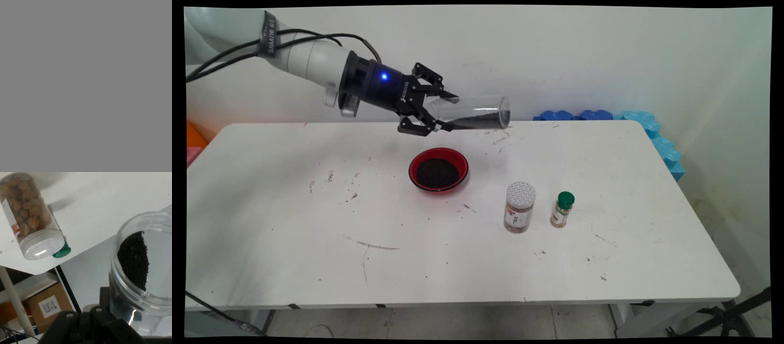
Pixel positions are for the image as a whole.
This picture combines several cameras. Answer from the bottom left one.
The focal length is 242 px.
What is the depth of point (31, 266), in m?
0.749
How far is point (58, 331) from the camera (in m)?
0.121
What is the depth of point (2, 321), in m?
1.252
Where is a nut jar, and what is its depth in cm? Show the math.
Location: (29, 220)
Edge pixels: (9, 224), (47, 207)
Apparent size = sqrt((47 - 9)^2 + (224 - 207)^2) = 42 px
Physical size: about 6.1 cm
Distance from the camera = focal length * physical size / apparent size = 242 * 6.1 / 42 = 35.1 cm
